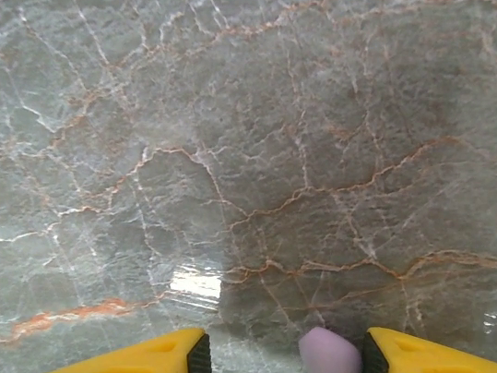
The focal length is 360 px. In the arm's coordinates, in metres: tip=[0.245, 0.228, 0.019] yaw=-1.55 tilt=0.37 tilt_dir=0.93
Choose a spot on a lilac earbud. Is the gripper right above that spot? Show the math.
Lilac earbud: at (331, 359)
Going straight down, the gripper lands at: (291, 334)
Offset right in the picture ≈ 0.012 m
Offset up in the picture ≈ -0.001 m
Picture right, in the arm's axes = (cos(yaw), sin(yaw)) = (cos(-1.55), sin(-1.55)) = (0.021, -1.000)
Picture up, in the arm's axes = (-sin(yaw), cos(yaw)) = (1.000, 0.021)
Move = offset right × picture right + offset up × picture up = 0.012 × (0.021, -1.000) + (-0.001) × (1.000, 0.021) = (-0.001, -0.012) m
New position = tip + move = (0.245, 0.228) + (-0.001, -0.012) = (0.244, 0.216) m
Length of the move = √((-0.001)² + (-0.012)²) = 0.012 m
Lined up (within 0.02 m)? 0.012 < 0.02, so yes
